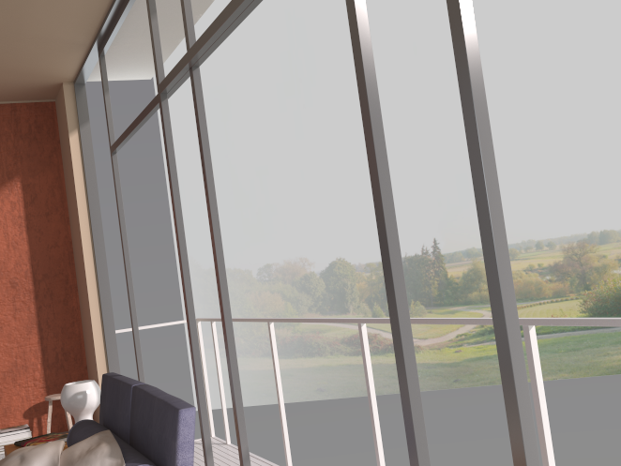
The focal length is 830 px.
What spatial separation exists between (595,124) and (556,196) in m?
2.09

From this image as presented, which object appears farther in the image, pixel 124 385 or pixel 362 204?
pixel 362 204

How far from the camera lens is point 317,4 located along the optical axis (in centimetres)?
2382

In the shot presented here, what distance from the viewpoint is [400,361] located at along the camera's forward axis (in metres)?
2.26

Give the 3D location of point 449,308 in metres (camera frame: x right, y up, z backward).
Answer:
(3.79, -2.07, -22.72)

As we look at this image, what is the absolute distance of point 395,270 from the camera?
88.7 inches

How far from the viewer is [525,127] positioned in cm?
2220

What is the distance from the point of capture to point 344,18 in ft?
77.4

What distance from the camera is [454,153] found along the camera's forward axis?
22704 mm

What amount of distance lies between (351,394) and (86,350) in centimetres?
1700

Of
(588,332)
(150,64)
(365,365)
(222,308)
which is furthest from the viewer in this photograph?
(588,332)

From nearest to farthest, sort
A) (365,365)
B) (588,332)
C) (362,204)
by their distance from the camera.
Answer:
(365,365)
(588,332)
(362,204)

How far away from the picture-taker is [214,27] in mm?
3402

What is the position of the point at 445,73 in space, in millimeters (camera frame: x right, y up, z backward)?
(3677, 4360, -22797)

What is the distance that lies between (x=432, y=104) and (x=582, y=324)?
67.8 ft

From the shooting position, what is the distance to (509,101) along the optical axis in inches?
878

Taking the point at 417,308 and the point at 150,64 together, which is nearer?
the point at 150,64

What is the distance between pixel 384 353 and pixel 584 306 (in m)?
5.48

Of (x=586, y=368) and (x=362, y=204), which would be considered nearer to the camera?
(x=586, y=368)

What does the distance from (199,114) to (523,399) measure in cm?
242

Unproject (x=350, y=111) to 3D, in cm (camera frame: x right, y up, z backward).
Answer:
(112, 345, -2353)

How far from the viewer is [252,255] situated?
24323 millimetres

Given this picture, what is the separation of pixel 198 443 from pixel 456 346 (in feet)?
54.6
